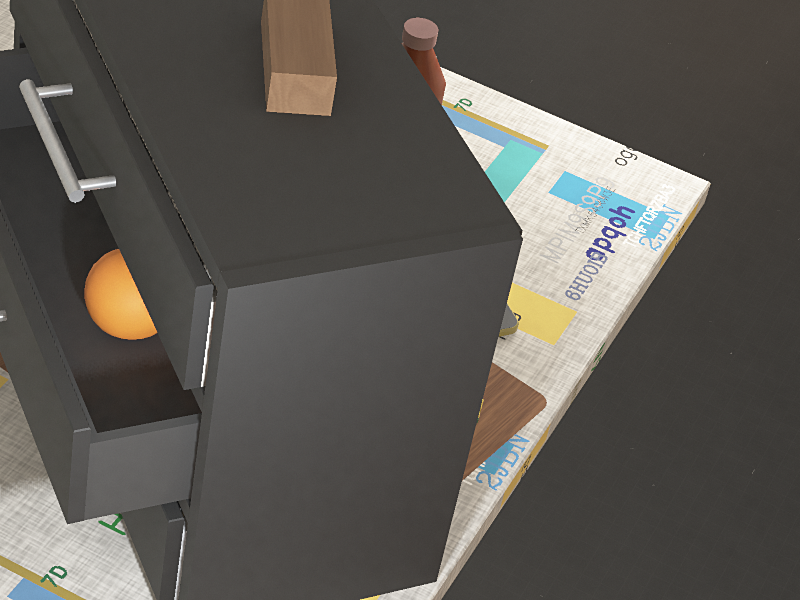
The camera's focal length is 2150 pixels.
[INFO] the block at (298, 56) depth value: 1.46 meters.
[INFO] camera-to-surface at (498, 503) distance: 1.72 meters.
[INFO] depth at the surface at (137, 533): 1.59 meters.
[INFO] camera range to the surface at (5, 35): 2.06 meters.
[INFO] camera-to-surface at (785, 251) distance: 3.23 meters.
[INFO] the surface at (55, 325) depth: 1.60 meters.
